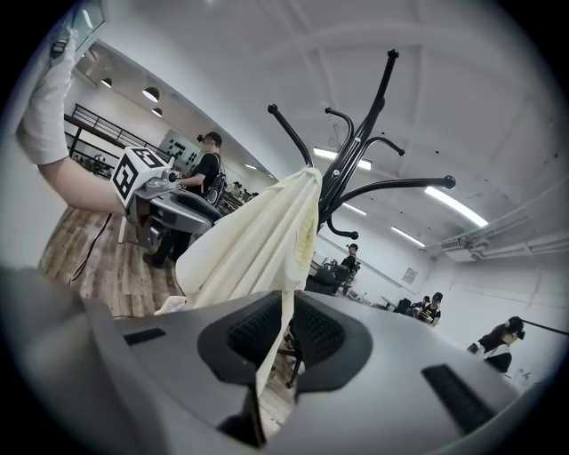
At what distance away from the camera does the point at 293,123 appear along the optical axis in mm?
2894

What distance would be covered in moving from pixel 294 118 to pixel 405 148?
8.188 ft

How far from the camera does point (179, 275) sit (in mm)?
142

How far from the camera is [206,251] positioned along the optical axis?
5.48 inches

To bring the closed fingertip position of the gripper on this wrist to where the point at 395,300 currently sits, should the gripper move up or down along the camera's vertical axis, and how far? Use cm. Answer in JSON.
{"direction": "down", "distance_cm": 280.6}

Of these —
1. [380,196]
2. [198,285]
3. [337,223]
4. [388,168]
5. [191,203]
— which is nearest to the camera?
[198,285]

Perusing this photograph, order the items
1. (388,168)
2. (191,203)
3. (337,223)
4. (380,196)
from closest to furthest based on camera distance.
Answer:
1. (191,203)
2. (388,168)
3. (380,196)
4. (337,223)

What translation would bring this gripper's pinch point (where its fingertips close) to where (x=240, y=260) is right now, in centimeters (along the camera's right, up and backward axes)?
(-4.3, 1.8, -2.4)

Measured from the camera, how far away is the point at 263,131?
9.351 ft

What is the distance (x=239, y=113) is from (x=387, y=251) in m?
6.294

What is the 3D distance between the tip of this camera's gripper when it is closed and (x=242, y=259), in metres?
0.052

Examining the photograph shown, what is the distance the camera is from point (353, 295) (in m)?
4.666

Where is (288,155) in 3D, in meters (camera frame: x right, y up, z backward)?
(-0.020, 2.151, -3.786)

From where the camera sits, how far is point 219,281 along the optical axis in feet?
0.431

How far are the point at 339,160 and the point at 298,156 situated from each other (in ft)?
14.205

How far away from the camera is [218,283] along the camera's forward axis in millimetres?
130

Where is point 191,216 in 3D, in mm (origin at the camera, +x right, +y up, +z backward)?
(-143, 14, -172)

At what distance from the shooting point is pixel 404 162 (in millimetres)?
2113

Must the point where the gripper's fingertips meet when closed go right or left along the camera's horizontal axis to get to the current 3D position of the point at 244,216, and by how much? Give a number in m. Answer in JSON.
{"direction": "left", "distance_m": 0.042}

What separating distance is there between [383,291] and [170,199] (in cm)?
617.4

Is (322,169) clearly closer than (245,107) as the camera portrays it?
No

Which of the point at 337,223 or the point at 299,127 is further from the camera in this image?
the point at 337,223

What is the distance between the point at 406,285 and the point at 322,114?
20.174ft

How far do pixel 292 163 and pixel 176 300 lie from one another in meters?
4.450

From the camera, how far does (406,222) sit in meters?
3.670

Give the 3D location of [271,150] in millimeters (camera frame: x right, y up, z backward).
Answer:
(-469, 2022, -3305)

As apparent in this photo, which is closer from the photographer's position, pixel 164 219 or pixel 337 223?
pixel 164 219
